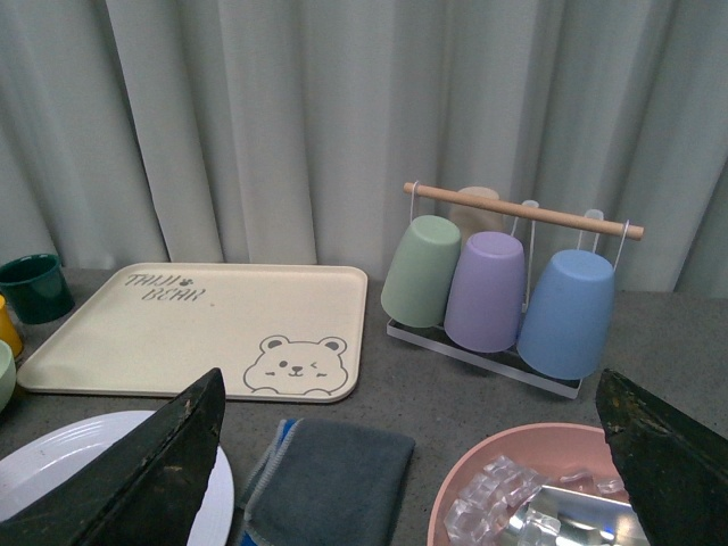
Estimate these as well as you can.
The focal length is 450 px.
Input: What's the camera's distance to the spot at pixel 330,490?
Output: The distance from the camera to the spot at pixel 330,490 is 36.8 centimetres.
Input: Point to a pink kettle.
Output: There isn't a pink kettle in this view.
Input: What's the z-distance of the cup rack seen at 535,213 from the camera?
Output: The z-distance from the camera to the cup rack seen at 535,213 is 47.5 centimetres.
